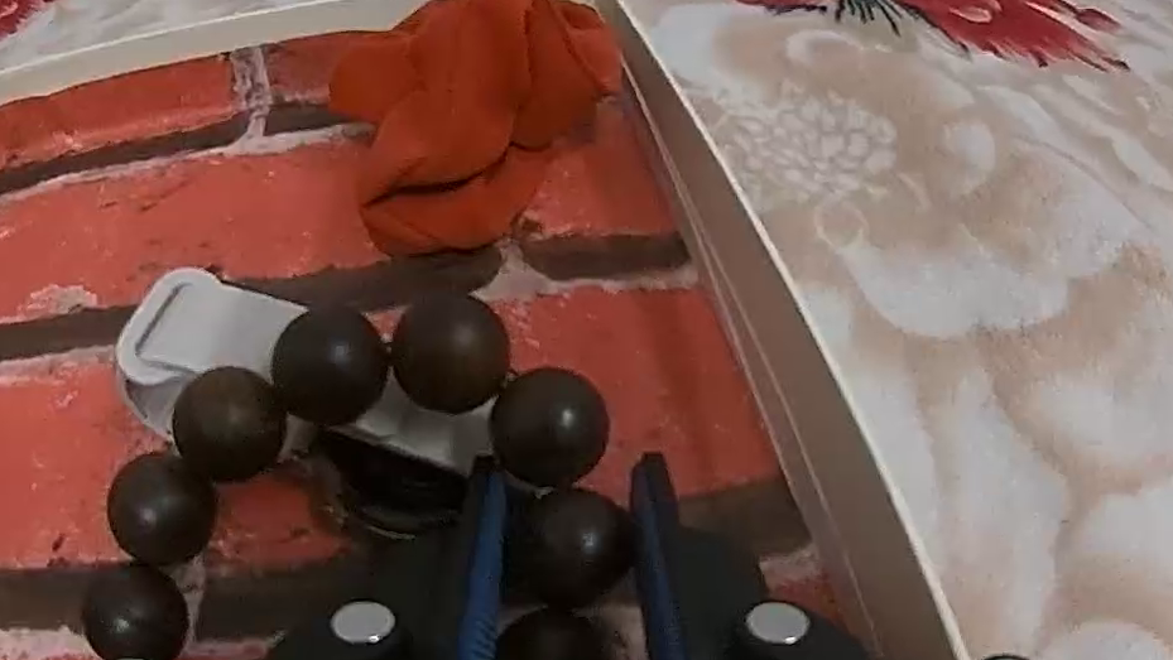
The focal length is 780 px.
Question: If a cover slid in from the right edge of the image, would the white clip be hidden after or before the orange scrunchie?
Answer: after

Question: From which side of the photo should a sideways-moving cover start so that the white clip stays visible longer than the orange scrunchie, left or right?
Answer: right

